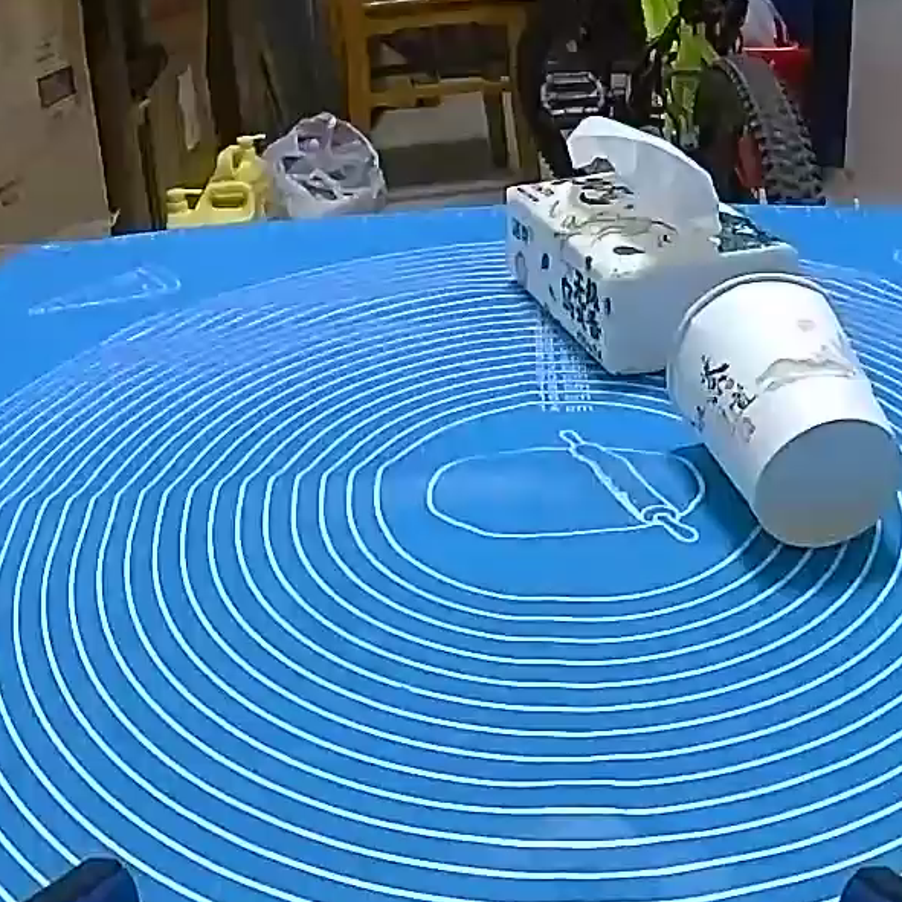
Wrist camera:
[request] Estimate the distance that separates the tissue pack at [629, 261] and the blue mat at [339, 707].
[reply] I get 23.5 cm.
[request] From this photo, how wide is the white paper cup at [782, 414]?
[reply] Maybe 5.7 cm.
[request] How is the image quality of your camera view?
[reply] Well lit but slightly soft and grainy
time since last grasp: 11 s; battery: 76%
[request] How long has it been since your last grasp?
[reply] 11 seconds
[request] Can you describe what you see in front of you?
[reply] A white paper cup lies on its side next to a pack of tissues on a blue mat printed with white rings, with a bike, a wooden chair and yellow jugs in the background.
